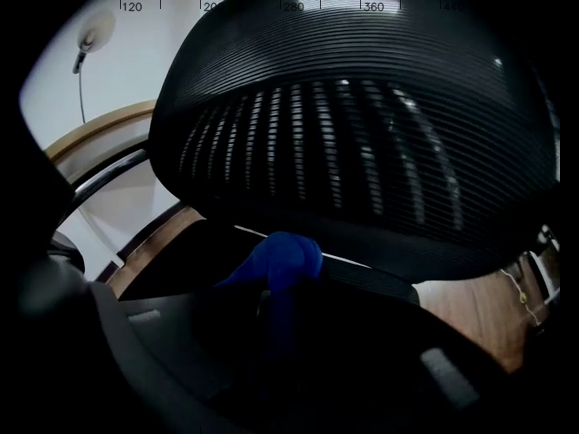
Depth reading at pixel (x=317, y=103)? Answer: 7 cm
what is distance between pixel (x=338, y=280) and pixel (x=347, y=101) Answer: 20 cm
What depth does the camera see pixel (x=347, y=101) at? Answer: 6 cm
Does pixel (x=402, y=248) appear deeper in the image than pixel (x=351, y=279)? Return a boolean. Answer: false
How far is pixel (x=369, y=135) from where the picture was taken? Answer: 7 cm
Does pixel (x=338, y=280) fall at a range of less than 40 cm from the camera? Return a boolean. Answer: true
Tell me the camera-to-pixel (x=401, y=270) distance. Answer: 13 cm
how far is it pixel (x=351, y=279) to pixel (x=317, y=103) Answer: 21 cm
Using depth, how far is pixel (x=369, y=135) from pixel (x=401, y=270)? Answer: 17 cm
